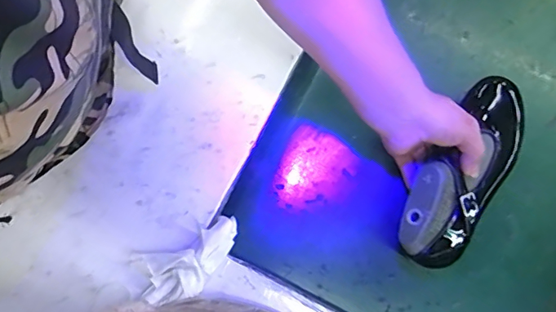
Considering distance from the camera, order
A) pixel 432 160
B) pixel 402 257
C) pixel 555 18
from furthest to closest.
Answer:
pixel 555 18, pixel 402 257, pixel 432 160

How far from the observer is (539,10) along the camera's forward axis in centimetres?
66.8

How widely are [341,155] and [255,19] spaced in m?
0.198

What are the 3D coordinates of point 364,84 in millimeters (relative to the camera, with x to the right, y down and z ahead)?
(73, -61, 414)

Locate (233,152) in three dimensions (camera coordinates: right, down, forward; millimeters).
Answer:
(-50, -4, 556)

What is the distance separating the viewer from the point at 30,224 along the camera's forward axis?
0.550 m

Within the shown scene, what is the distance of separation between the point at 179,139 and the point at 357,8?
0.902 ft

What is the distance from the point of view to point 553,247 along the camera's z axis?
0.594 metres

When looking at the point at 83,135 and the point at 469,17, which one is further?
the point at 469,17

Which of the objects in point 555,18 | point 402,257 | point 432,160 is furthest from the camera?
point 555,18

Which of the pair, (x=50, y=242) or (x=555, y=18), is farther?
(x=555, y=18)

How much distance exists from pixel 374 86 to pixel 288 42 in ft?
0.644

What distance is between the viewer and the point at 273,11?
389 millimetres

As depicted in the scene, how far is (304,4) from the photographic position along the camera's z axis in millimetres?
356

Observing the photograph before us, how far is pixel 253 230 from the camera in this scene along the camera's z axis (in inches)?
23.18

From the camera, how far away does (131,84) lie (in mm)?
576

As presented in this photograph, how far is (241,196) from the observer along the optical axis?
0.602 metres

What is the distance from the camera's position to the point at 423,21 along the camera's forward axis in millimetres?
671

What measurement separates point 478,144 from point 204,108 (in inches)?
11.92

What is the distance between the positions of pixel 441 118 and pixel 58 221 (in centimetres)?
42.6

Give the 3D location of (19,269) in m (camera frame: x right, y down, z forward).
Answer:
(-0.292, 0.127, 0.549)

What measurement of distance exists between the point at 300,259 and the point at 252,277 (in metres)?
0.074

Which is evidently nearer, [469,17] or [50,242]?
[50,242]
